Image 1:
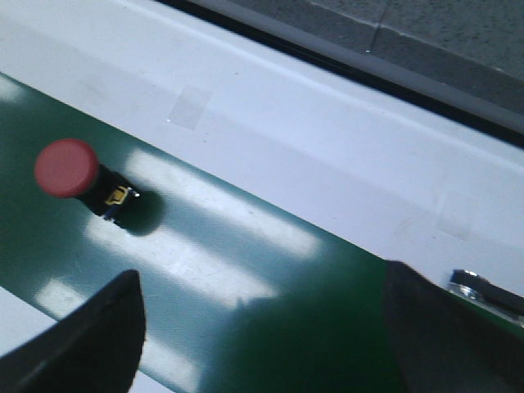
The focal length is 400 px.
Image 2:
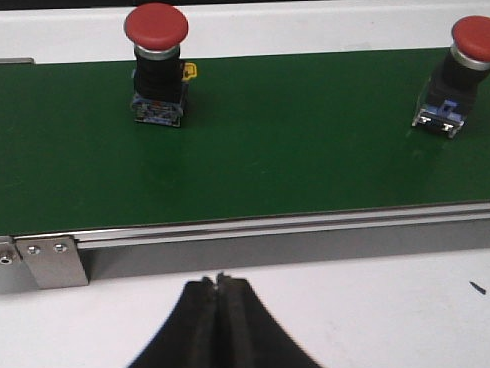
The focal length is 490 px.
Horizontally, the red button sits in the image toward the left.
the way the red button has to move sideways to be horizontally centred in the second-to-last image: right.
